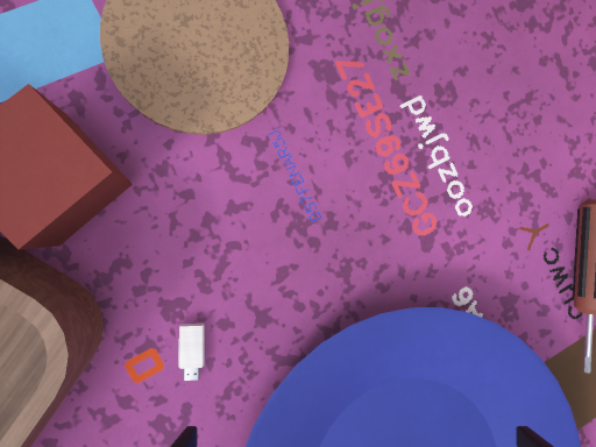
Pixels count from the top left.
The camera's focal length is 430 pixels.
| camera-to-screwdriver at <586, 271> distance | 260 mm |
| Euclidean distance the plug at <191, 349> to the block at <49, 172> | 108 mm |
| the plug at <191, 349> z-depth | 221 mm |
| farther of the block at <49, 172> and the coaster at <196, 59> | The coaster |
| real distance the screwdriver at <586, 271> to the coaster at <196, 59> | 257 mm |
